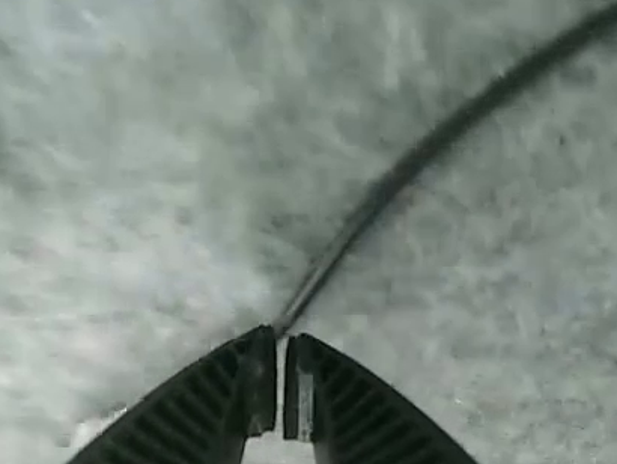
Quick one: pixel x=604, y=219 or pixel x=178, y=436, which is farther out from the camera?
Pixel x=604, y=219
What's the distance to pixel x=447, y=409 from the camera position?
~13.9 centimeters
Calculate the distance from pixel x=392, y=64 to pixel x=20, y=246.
~7.6 centimeters
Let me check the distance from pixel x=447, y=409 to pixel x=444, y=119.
~6.1 centimeters
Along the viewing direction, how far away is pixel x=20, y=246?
~12.9 centimeters
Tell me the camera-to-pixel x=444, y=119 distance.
~11.5 centimeters
